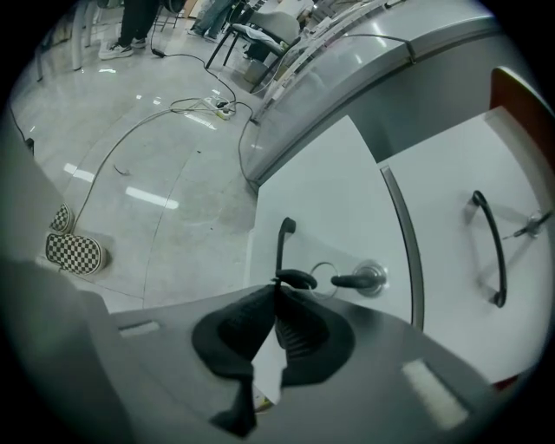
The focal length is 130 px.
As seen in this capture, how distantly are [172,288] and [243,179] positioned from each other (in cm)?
49.9

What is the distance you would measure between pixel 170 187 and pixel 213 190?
15.9cm

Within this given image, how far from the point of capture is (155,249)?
30.6cm

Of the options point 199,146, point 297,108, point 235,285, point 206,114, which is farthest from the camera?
point 206,114

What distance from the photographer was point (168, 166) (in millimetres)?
385

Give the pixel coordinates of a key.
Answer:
(360, 280)

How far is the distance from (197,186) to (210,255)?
25.5 cm

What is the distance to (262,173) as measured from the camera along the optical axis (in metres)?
0.507

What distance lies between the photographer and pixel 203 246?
1.301ft

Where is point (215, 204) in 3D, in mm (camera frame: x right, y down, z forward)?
(-230, -66, 463)

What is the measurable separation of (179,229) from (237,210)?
0.734 ft

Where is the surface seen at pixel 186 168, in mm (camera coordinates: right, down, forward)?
(-346, -204, 427)

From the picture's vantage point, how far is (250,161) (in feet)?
1.880

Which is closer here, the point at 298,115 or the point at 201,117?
the point at 298,115

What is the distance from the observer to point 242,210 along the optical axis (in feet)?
1.716

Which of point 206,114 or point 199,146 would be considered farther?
point 206,114

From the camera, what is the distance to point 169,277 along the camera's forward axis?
1.009 feet

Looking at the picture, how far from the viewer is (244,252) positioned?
0.477m
